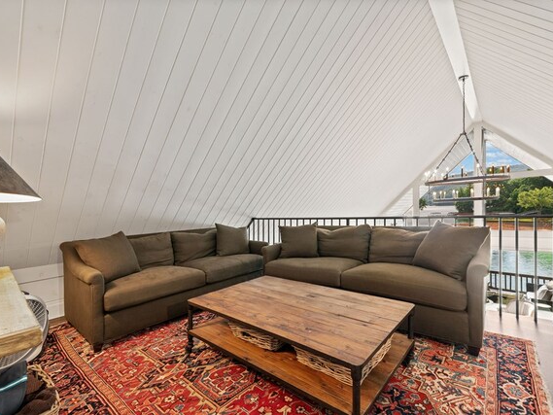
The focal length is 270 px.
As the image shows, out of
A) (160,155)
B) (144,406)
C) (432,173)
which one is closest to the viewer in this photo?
(144,406)

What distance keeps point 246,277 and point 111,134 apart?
88.8 inches

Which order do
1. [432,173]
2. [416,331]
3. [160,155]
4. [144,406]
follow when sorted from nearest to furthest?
[144,406]
[416,331]
[160,155]
[432,173]

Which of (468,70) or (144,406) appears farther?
(468,70)

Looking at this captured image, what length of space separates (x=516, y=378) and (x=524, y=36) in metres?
2.77

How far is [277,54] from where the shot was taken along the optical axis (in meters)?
2.48

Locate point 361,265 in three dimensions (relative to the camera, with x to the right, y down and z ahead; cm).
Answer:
(90, 62, 284)

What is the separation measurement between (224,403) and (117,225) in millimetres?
2491

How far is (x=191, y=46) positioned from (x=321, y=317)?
84.7 inches

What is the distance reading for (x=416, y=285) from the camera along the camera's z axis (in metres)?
2.22

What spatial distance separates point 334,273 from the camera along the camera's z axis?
107 inches

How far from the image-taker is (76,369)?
6.45 feet

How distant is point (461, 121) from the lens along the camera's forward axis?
6.23 m

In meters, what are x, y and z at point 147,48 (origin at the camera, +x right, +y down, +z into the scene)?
(-0.91, -1.12, 1.92)

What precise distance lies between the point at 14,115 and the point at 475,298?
3.51 metres

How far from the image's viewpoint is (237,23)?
208cm

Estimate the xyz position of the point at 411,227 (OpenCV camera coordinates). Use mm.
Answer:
(1520, 231, 3000)

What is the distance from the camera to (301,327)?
5.19ft

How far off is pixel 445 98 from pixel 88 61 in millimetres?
5325

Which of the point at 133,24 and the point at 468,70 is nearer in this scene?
the point at 133,24

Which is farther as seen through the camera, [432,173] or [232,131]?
[432,173]

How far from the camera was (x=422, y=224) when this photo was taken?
762 cm

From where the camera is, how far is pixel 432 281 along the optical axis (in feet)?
7.15
